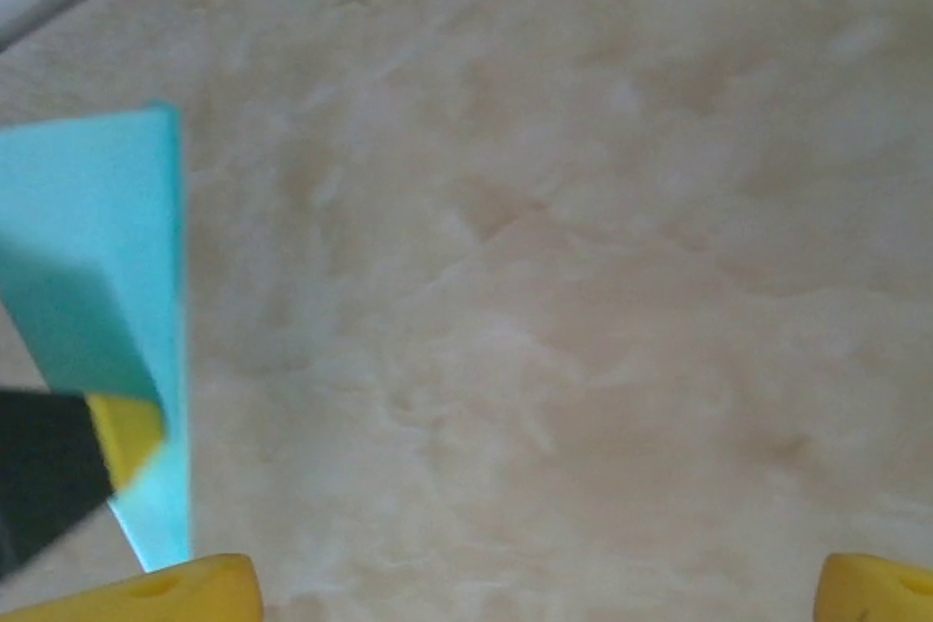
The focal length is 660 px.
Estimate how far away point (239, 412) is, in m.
0.330
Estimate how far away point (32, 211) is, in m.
0.228
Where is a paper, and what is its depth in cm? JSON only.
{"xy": [91, 186], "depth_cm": 23.0}
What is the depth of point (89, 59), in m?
0.502
